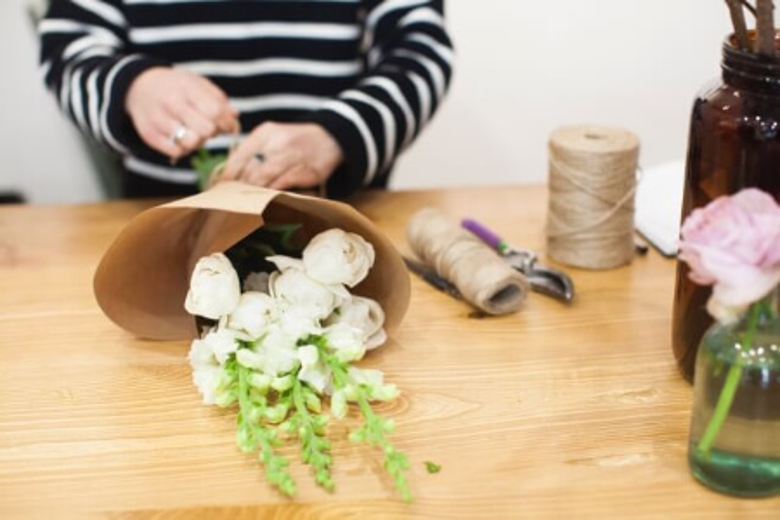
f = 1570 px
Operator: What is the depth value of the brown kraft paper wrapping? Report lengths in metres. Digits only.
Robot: 1.45
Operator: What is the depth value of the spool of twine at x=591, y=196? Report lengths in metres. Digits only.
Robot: 1.57
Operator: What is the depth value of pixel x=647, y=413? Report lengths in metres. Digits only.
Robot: 1.35
